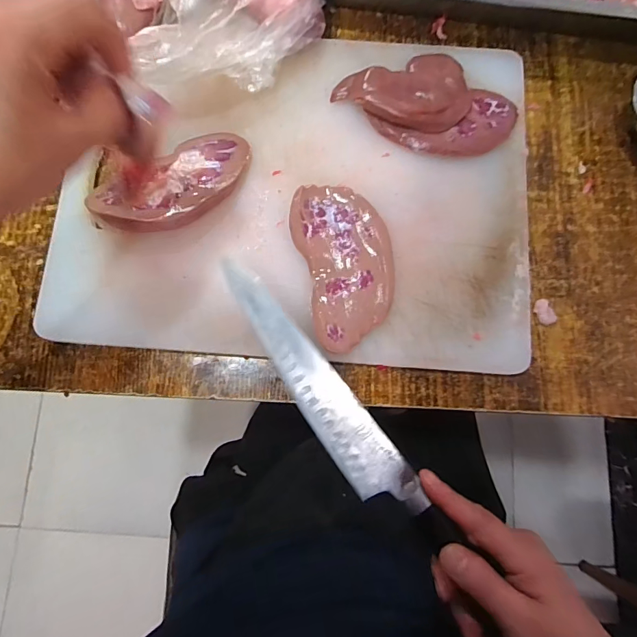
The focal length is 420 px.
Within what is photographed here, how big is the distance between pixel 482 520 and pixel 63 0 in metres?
0.356

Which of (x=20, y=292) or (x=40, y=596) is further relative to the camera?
(x=40, y=596)

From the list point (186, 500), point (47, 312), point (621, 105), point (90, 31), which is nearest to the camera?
point (90, 31)

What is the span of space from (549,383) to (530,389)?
0.054 feet

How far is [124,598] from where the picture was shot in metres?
1.001

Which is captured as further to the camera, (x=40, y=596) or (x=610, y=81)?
(x=40, y=596)

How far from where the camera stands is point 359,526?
38.3cm

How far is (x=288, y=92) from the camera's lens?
0.370m

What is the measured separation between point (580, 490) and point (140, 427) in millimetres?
1139

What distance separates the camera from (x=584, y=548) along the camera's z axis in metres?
1.012

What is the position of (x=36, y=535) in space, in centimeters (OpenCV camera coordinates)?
(-68.6, 52.8, 101.5)

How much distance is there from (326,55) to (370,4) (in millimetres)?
80

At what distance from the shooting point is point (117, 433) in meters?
1.091

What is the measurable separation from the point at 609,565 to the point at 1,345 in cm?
127.0

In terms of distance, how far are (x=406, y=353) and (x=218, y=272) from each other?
6.31 inches

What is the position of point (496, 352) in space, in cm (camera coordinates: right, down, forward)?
(13.8, 2.6, 32.4)

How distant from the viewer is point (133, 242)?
13.37 inches

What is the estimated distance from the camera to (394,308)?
330 mm

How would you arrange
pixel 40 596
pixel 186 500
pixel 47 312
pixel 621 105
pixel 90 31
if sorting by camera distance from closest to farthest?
pixel 90 31 → pixel 47 312 → pixel 621 105 → pixel 186 500 → pixel 40 596

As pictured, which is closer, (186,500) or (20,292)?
(20,292)

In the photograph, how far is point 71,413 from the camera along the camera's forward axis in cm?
107.7

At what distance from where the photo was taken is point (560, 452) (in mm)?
1080

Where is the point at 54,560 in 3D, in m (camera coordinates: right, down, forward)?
(-0.635, 0.583, 1.003)
